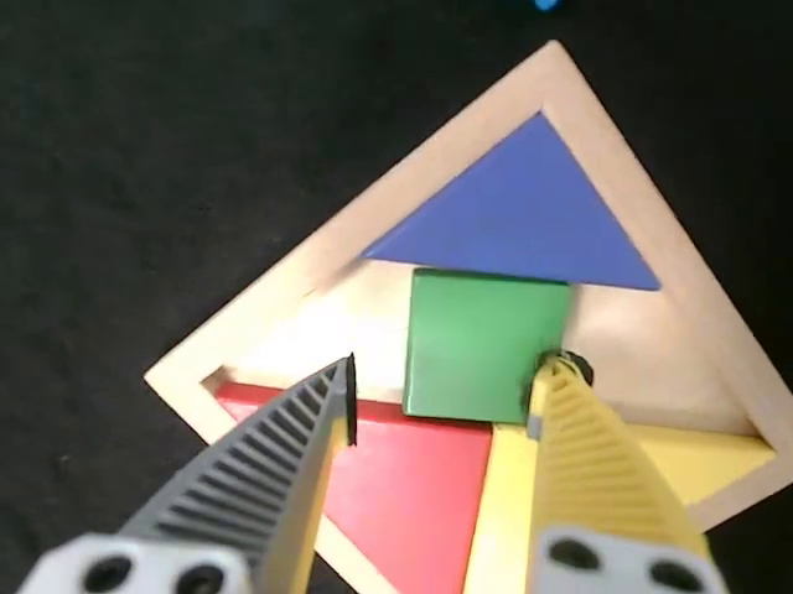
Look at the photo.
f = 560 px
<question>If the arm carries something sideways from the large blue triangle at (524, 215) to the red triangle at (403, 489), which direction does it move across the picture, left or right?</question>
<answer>left</answer>
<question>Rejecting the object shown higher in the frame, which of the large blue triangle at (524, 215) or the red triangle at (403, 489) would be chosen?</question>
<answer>the red triangle</answer>
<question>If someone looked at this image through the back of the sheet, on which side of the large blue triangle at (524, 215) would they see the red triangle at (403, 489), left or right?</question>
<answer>right</answer>
